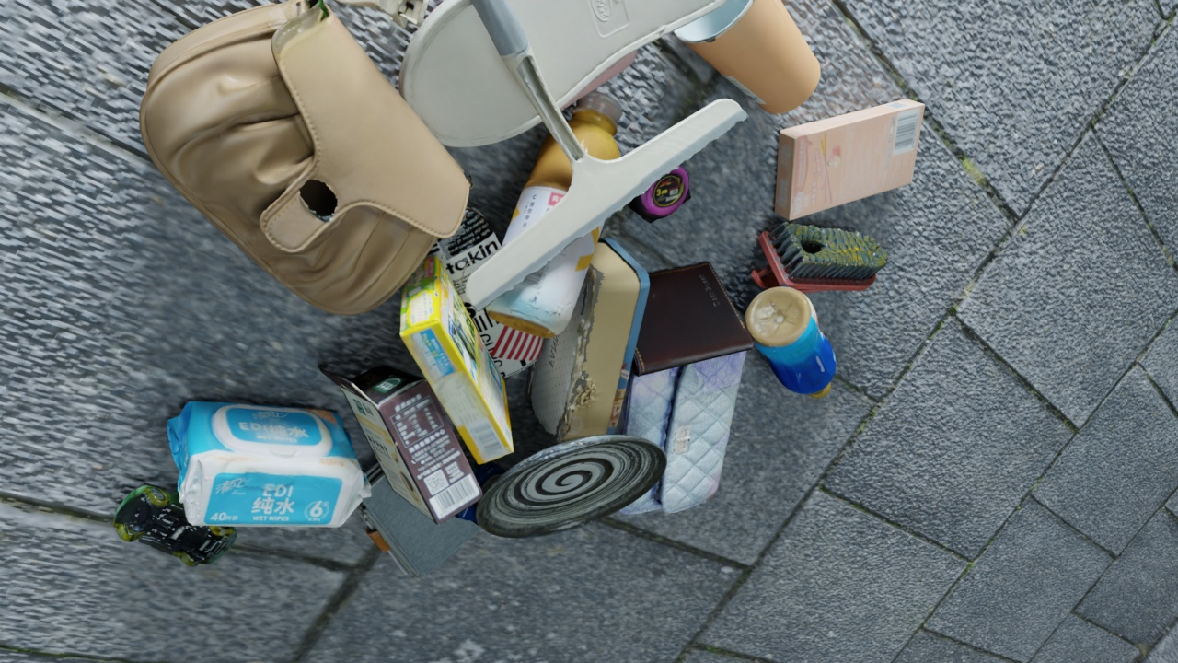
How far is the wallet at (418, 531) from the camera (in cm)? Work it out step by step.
Opposite edges: (366, 471), (473, 536)
Real span ≈ 11.3 cm
Span in pixels = √((473 - 366)² + (536 - 471)²) = 125 px
Focal length ≈ 840 px
Distance from the camera = focal length × real span / span in pixels = 840 × 11.3 / 125 = 75.9 cm
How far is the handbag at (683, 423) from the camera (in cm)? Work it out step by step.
Opposite edges: (746, 352), (621, 514)
Real span ≈ 20.2 cm
Span in pixels = √((746 - 621)² + (514 - 352)²) = 205 px
Distance from the camera = focal length × real span / span in pixels = 840 × 20.2 / 205 = 82.8 cm
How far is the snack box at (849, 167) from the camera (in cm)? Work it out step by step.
Opposite edges: (776, 177), (918, 141)
Real span ≈ 14.0 cm
Span in pixels = √((918 - 776)² + (177 - 141)²) = 146 px
Distance from the camera = focal length × real span / span in pixels = 840 × 14.0 / 146 = 80.5 cm
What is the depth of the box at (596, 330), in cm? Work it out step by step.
Opposite edges: (610, 239), (565, 441)
Real span ≈ 17.7 cm
Span in pixels = √((610 - 565)² + (441 - 239)²) = 207 px
Distance from the camera = focal length × real span / span in pixels = 840 × 17.7 / 207 = 71.8 cm
